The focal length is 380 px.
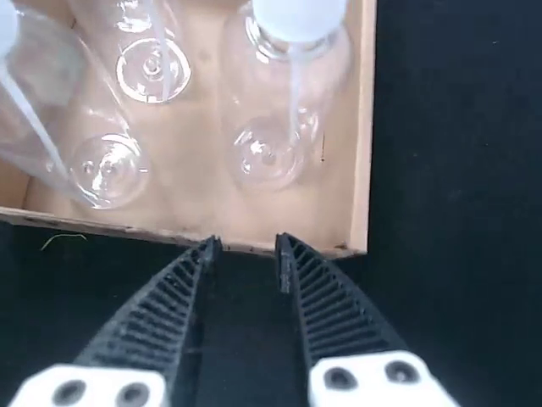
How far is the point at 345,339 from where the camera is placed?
0.089 metres

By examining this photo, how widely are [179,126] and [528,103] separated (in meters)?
0.192

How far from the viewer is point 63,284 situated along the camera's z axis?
0.179 meters

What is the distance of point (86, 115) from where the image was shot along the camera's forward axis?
0.644 feet

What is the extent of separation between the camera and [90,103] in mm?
198

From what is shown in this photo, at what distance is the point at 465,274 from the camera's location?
0.619 feet

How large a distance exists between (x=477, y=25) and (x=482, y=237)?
0.126m

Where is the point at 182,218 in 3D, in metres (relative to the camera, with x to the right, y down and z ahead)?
(-0.041, 0.009, 0.188)

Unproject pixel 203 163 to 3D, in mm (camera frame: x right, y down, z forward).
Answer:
(-32, -18, 195)

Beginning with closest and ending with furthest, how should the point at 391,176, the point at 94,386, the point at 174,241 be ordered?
1. the point at 94,386
2. the point at 174,241
3. the point at 391,176

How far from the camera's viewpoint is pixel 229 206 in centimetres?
19.0

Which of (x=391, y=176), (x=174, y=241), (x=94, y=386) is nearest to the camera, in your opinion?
(x=94, y=386)

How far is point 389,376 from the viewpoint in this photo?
0.078 metres

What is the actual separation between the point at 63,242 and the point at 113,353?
0.392 feet

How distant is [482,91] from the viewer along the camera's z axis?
21.5cm

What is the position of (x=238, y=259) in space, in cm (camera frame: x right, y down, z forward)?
(-1.3, 2.9, 18.5)

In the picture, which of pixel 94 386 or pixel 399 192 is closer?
pixel 94 386

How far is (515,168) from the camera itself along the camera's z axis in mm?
204

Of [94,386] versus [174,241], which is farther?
[174,241]

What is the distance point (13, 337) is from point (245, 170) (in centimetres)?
13.0

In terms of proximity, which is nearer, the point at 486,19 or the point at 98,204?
the point at 98,204

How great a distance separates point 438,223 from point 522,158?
0.202 ft

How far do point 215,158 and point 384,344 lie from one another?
0.131 meters
